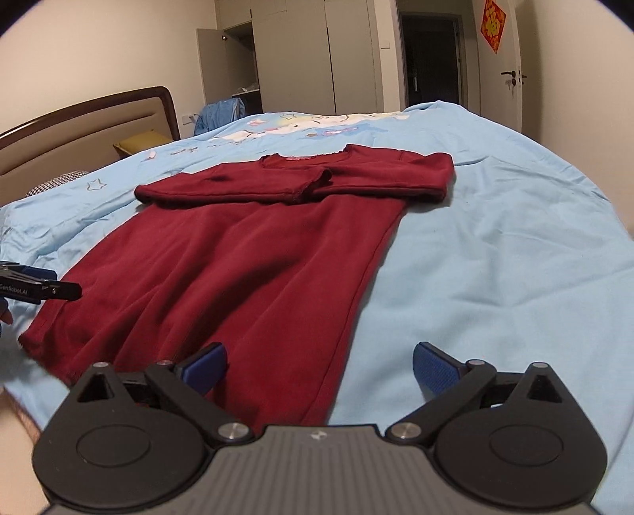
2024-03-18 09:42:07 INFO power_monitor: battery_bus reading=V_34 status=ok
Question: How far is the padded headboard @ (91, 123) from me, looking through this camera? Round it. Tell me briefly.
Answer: I'd estimate 1.3 metres.

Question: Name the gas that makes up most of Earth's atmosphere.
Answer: Nitrogen makes up most of Earth's atmosphere.

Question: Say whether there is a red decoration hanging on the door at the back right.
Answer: Yes, there is.

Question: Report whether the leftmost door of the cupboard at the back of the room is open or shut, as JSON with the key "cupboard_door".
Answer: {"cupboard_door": "open"}

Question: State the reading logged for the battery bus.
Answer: The battery bus reading is V_34.

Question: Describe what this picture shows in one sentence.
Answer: A dark red long-sleeved top lies on a bed with light blue bedding, its sleeves folded across the chest, with gripper jaws in the foreground and a cupboard and doorway behind.

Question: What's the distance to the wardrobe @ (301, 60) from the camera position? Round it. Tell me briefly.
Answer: 2.4 metres or so.

